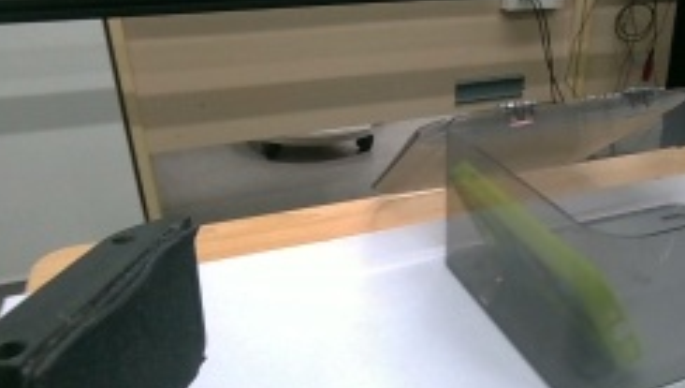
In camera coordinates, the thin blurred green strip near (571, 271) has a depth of 26.3 centimeters.
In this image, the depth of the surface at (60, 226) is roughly 143.5 centimeters.
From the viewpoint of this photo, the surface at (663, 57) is 168.4 centimeters away.
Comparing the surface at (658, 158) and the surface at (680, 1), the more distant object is the surface at (680, 1).
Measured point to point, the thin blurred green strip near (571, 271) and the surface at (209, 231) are 32.6 centimeters apart.
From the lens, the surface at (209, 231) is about 51.3 centimeters away.
